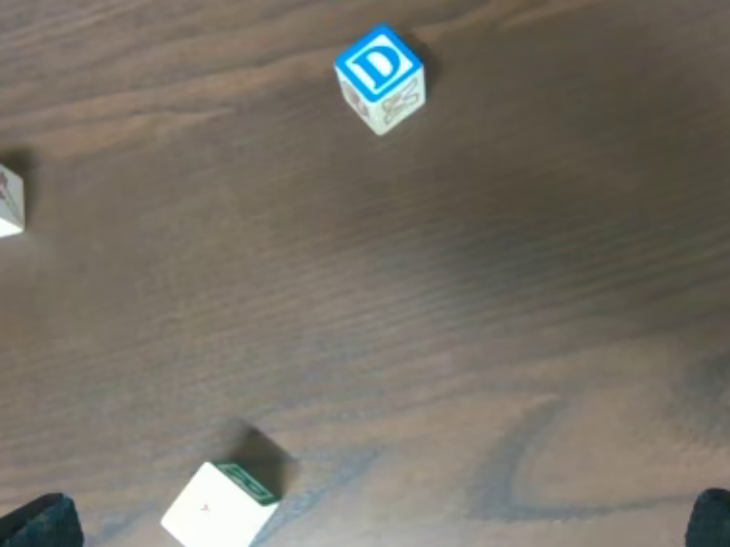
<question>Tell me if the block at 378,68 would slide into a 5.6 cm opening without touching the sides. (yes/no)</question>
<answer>Yes</answer>
